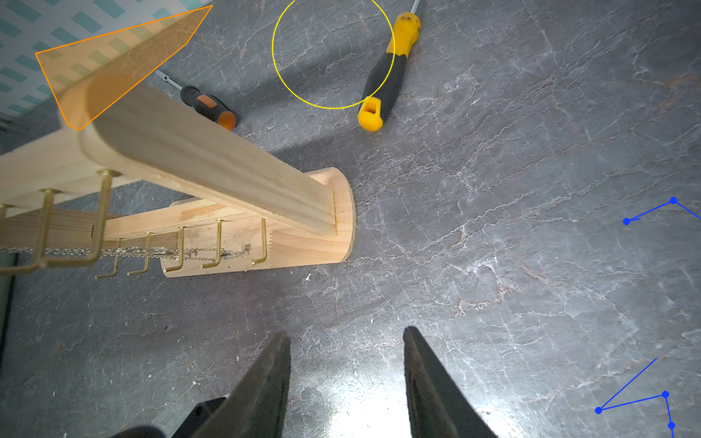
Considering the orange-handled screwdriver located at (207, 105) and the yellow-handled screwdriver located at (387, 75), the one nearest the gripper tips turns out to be the yellow-handled screwdriver.
